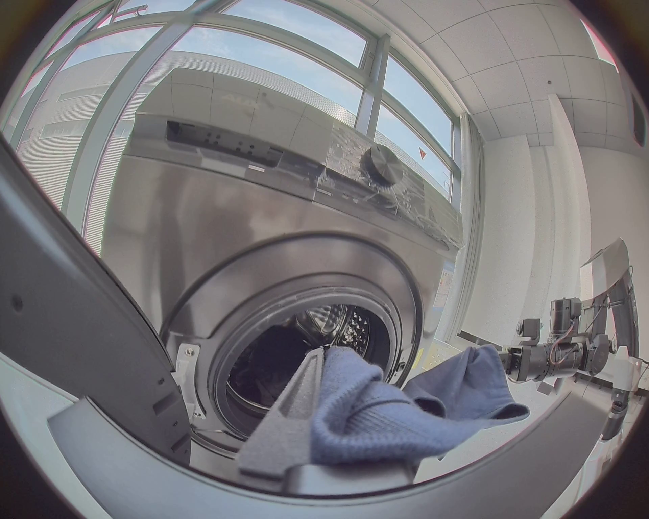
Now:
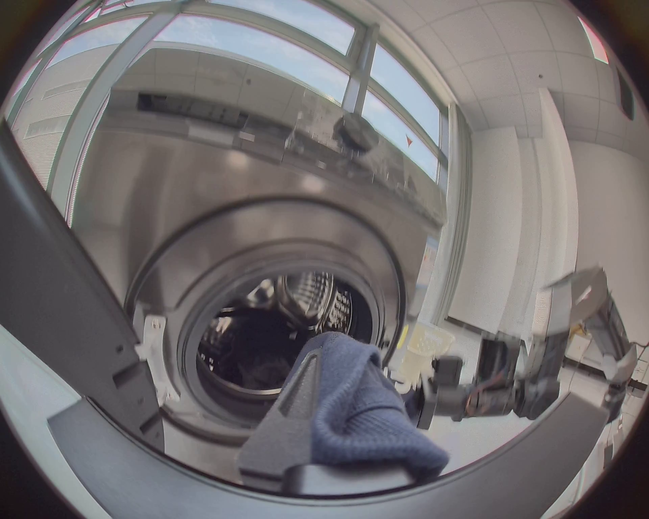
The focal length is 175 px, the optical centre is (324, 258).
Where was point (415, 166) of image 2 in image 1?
[433, 190]
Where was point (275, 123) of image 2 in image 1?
[306, 159]
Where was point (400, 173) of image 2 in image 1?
[420, 202]
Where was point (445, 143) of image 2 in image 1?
[457, 154]
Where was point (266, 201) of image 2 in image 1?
[299, 238]
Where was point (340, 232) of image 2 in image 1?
[365, 264]
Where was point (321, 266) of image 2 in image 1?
[346, 298]
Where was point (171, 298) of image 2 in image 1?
[205, 329]
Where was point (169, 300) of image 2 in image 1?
[202, 330]
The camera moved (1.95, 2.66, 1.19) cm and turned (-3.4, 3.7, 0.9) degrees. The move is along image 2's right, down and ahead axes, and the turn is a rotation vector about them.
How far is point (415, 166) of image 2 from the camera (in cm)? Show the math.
Same point in image 1: (433, 190)
Lens distortion: too large to triangulate
Depth: about 27.3 cm
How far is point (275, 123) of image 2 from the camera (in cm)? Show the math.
Same point in image 1: (306, 159)
Lens distortion: too large to triangulate
Depth: about 14.4 cm
